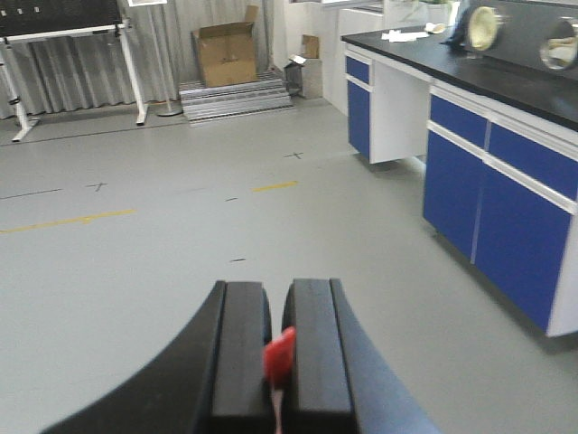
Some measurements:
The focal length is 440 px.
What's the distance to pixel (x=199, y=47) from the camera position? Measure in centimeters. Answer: 390
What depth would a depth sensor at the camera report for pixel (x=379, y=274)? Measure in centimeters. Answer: 178
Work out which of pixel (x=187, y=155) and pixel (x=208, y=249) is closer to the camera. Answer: pixel (x=208, y=249)
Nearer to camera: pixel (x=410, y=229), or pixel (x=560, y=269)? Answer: pixel (x=560, y=269)
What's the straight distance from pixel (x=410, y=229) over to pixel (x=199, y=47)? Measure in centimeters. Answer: 268
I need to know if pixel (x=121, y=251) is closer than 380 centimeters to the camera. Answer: yes
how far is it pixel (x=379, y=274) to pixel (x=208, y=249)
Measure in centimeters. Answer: 78
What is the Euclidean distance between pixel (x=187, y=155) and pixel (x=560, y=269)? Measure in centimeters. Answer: 243
